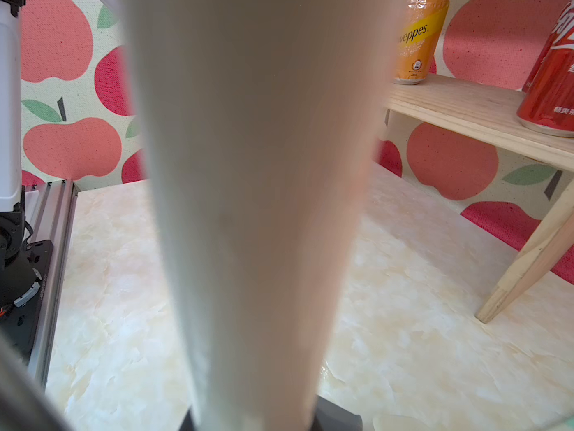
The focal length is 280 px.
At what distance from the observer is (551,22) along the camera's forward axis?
0.47 m

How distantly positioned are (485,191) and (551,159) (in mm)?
304

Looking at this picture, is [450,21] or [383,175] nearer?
[450,21]

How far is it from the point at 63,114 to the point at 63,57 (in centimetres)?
10.2

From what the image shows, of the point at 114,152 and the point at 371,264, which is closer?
the point at 371,264

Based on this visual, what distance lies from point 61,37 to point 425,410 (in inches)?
29.62

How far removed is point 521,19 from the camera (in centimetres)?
49.4

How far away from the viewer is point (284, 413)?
2.44 inches

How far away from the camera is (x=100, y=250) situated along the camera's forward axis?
0.42 meters

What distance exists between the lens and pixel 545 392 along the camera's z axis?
34.5 centimetres

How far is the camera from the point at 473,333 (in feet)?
1.29

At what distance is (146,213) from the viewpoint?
507 millimetres

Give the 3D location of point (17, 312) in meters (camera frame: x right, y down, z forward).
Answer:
(-0.350, 0.118, 0.311)

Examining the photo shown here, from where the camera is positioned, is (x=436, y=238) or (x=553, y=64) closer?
(x=553, y=64)

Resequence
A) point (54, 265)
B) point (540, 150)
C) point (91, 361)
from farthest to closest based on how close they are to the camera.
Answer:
point (54, 265) > point (540, 150) > point (91, 361)

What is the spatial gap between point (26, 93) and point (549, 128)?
785mm

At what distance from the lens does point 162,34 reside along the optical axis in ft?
0.14

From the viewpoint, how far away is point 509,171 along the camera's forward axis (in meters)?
0.55

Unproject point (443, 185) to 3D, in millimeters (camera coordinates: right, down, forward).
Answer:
(329, -61, 654)

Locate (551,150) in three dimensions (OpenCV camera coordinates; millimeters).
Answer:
(250, -59, 307)

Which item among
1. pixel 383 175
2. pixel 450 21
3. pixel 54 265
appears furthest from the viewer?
pixel 383 175

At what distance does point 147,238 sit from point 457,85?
1.832 feet

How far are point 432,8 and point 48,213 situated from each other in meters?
0.72
